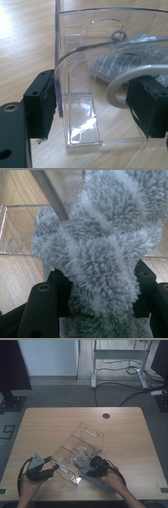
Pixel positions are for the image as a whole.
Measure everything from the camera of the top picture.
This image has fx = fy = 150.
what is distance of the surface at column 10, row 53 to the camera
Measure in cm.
28.1 cm from the camera.
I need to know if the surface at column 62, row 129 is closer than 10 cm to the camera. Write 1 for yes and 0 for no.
0
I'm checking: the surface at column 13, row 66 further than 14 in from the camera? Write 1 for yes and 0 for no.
0
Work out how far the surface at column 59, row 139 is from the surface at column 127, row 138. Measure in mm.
It's about 84 mm.
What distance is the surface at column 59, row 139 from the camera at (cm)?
Its depth is about 18.6 cm.
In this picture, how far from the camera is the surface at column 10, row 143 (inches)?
That's 2.1 in.
